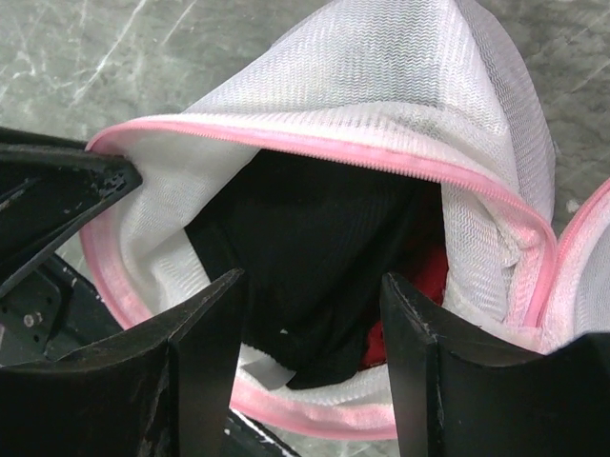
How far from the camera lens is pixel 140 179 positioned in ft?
0.588

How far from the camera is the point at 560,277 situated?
0.455ft

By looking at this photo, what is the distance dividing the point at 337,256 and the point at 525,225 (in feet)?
0.202

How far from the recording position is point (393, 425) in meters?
0.156

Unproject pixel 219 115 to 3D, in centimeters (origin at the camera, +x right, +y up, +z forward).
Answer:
(-2.8, 3.8, 14.0)

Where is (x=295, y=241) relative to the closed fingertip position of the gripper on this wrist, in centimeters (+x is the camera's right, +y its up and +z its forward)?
(-0.7, 1.3, 0.8)

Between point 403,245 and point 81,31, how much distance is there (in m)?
0.284

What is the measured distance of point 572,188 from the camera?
0.631 feet

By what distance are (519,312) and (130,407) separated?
0.123 m

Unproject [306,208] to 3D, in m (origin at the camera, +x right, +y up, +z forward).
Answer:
(0.001, 0.007, 0.157)

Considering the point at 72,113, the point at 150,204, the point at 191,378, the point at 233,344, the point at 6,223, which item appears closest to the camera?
the point at 191,378

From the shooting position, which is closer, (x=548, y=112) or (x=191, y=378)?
(x=191, y=378)

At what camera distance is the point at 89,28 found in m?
0.294

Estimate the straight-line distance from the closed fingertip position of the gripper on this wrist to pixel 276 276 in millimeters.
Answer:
18

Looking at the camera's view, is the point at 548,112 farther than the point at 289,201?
Yes

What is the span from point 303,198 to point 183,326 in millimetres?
79

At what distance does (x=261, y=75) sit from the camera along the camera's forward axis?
0.147 metres

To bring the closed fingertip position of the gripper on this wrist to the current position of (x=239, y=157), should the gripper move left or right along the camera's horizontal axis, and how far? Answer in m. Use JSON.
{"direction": "left", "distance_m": 0.030}

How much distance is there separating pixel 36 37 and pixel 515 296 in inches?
14.27

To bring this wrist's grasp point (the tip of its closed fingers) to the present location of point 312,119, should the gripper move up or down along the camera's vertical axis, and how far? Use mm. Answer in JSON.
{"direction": "up", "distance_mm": 52}

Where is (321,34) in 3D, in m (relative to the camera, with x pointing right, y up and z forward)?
(0.006, 0.066, 0.140)

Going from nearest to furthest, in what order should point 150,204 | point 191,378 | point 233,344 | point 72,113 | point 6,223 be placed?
point 191,378
point 233,344
point 6,223
point 150,204
point 72,113

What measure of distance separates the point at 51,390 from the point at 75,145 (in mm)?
151

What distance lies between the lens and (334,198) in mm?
149

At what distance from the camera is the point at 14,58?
0.326m

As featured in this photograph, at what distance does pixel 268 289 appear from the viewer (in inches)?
6.42

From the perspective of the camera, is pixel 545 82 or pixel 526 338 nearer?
pixel 526 338
